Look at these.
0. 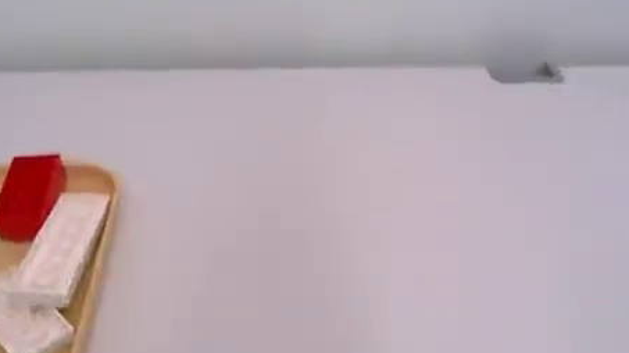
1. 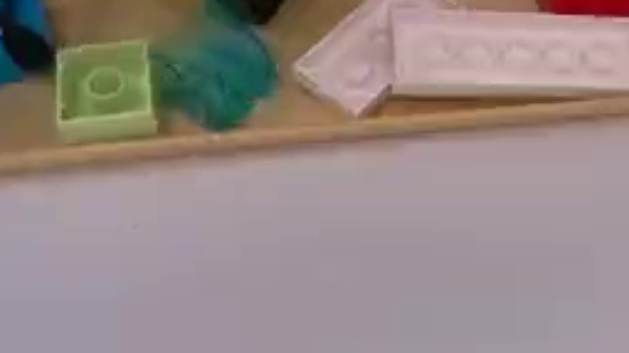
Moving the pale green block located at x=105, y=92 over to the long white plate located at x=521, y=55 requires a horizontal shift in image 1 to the right.
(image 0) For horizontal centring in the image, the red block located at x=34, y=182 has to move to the right.
